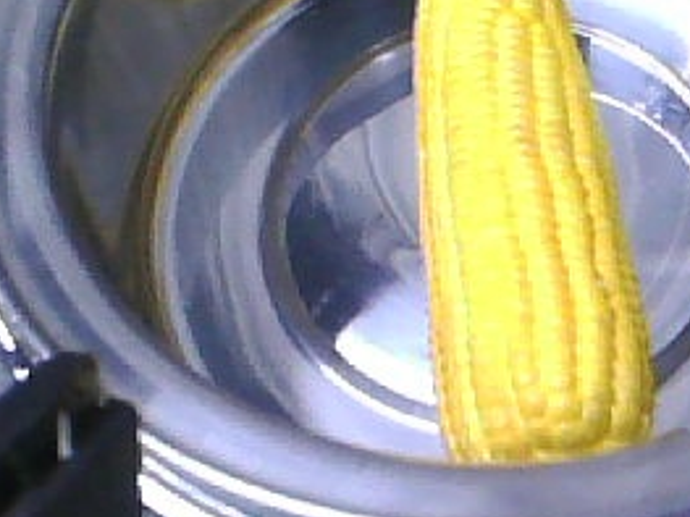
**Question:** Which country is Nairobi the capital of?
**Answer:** Kenya

**Question:** Compute the depth of the yellow corn @ (518, 195) in camera coordinates. (Unit: m)
**Answer:** 0.298

**Question:** What's the 3D distance the yellow corn @ (518, 195) to point (468, 410) in m?
**Answer:** 0.053

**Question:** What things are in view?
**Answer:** An ear of yellow corn, a shiny round metal vessel and part of a black gripper are in view.

**Question:** So how far away from us is point (468, 410) in this picture in m?
**Answer:** 0.275

**Question:** In this picture, how far from the camera is point (358, 408) in m?
**Answer:** 0.351

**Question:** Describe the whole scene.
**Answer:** A yellow ear of corn without its husk is seen over a shiny, round metal vessel, with its top cut off by the upper edge of the photo. The vessel's curved rim sweeps across the left and bottom of the view. Part of a black gripper shows in the lower left corner.

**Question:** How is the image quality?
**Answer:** The image is grainy and a little soft, with bright reflections on the metal.

